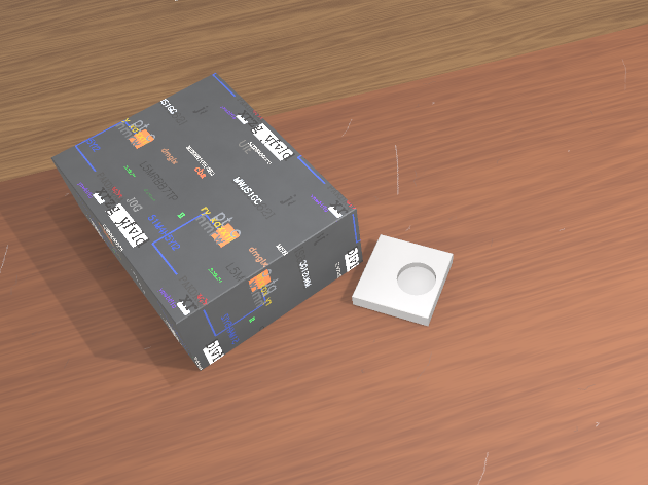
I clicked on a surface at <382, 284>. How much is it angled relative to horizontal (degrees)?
Roughly 0°

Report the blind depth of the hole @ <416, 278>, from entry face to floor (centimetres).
Roughly 0.7 centimetres

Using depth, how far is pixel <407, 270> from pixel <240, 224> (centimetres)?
Roughly 15.7 centimetres

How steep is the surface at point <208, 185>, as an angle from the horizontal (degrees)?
Roughly 0°

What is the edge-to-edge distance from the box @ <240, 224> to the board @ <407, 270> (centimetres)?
Roughly 0.8 centimetres

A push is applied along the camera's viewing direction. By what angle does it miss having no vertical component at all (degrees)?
Roughly 53°

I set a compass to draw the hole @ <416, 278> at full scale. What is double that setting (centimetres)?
Roughly 3.5 centimetres

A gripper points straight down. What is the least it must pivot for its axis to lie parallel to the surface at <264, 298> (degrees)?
Roughly 0°

